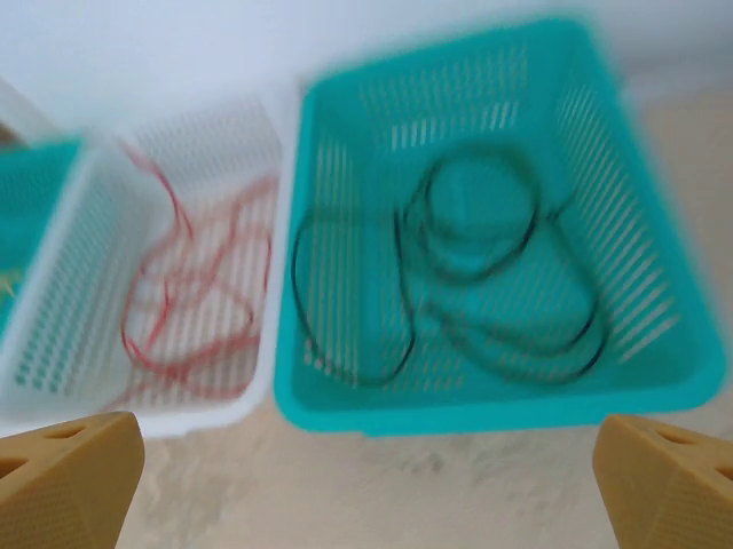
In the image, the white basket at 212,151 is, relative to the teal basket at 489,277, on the left.
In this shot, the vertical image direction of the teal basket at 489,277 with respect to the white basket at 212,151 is down.
